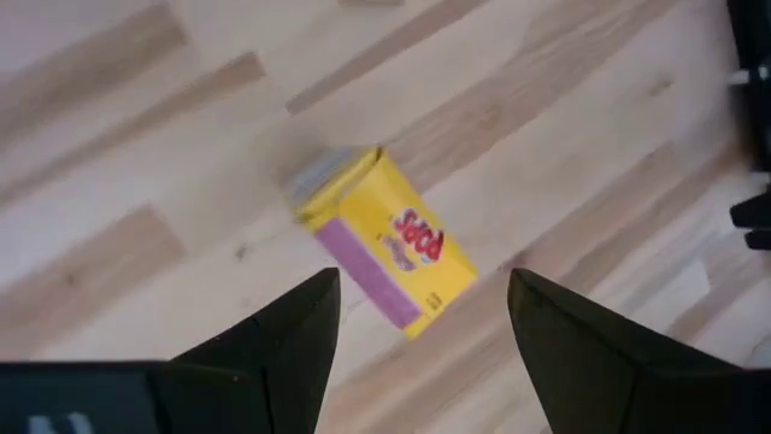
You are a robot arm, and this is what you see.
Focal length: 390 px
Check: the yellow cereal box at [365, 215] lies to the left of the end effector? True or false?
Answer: True.
